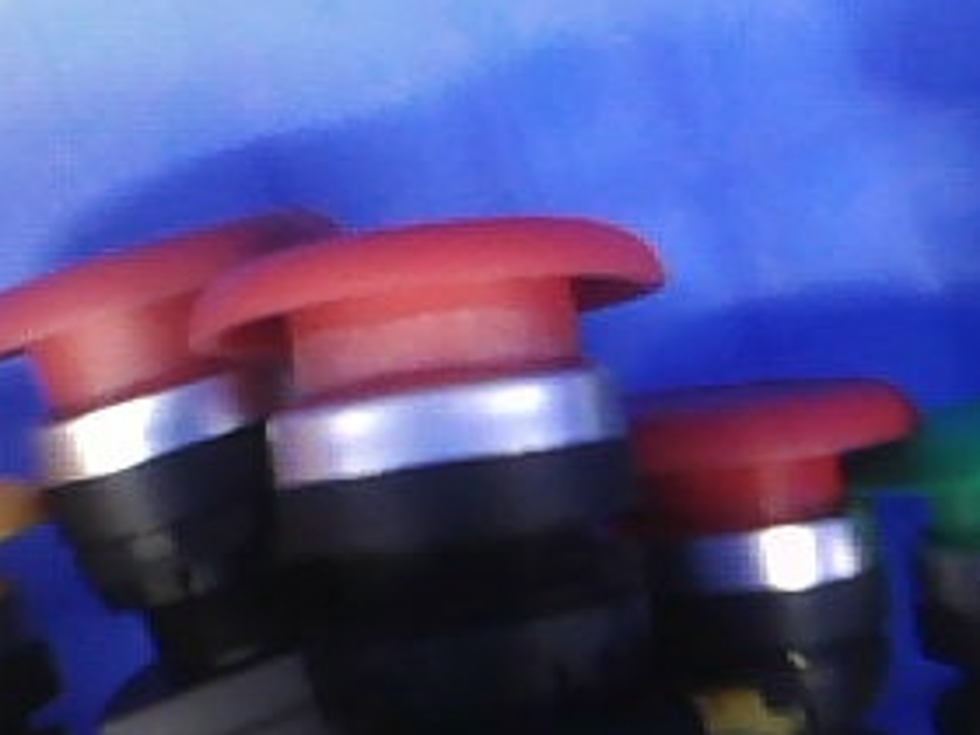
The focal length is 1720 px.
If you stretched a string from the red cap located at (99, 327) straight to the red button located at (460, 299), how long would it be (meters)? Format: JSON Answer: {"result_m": 0.035}
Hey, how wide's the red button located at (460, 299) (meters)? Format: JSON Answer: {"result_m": 0.012}
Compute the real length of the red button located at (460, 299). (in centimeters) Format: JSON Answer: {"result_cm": 3.7}
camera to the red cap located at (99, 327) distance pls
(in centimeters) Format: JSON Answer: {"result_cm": 14.4}
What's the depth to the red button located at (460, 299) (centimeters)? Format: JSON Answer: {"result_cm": 12.9}
